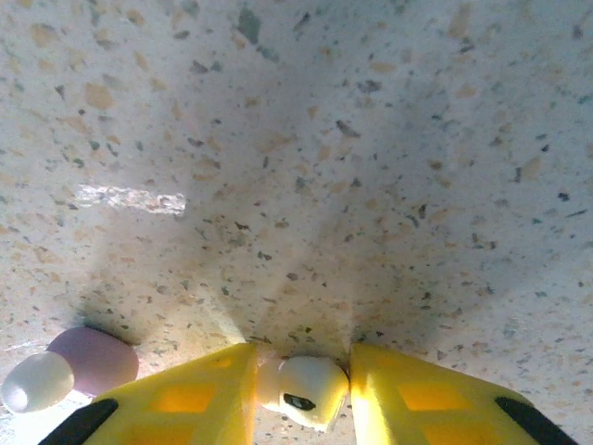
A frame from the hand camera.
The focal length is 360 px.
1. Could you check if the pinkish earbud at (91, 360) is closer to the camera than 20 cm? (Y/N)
Y.
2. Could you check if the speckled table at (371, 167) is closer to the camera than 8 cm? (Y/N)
Y.
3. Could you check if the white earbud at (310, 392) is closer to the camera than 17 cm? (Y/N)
Y.
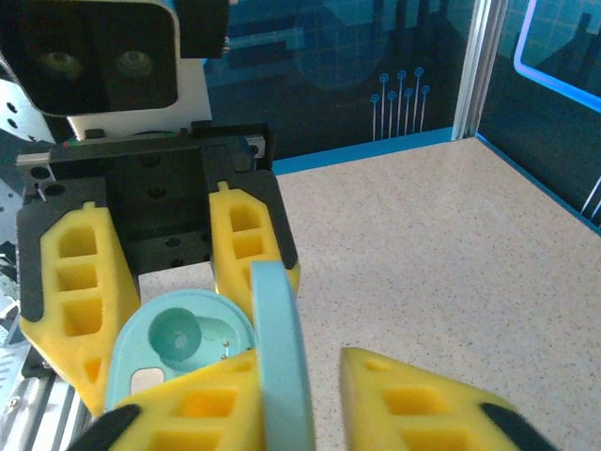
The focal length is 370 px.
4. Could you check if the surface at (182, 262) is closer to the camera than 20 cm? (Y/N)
Y.
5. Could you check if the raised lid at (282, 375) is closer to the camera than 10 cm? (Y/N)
Y.
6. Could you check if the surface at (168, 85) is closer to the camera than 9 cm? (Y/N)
N.
